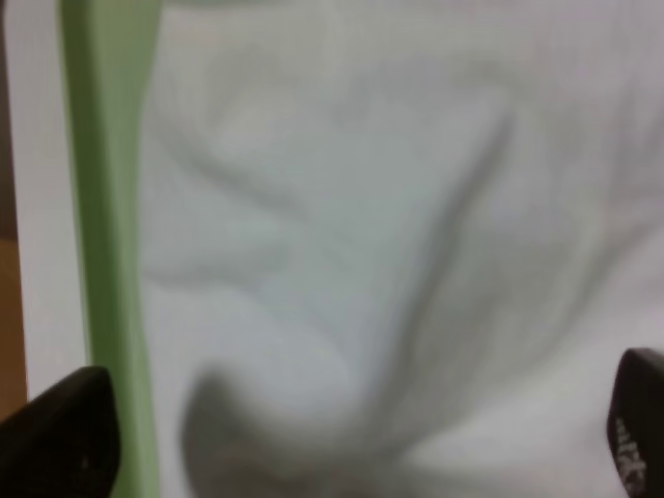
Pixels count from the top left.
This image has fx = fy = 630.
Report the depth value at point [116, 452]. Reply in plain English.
Point [116, 452] lies at roughly 124 millimeters from the camera.
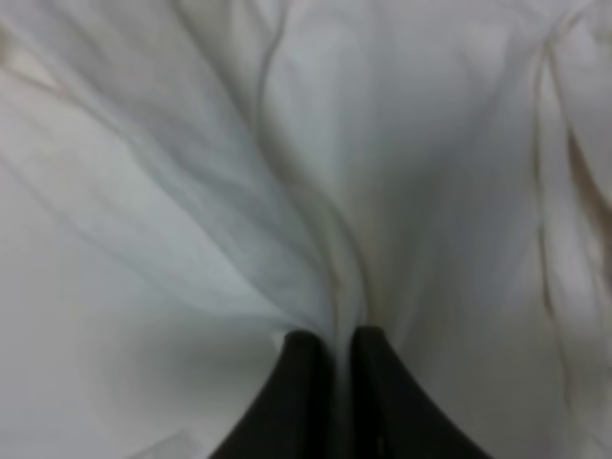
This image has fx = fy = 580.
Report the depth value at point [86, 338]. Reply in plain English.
Point [86, 338] lies at roughly 150 millimeters from the camera.
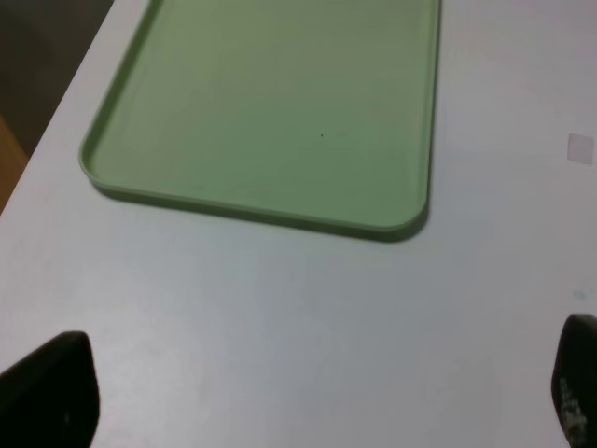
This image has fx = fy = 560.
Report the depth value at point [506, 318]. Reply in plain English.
Point [506, 318] lies at roughly 365 millimeters from the camera.
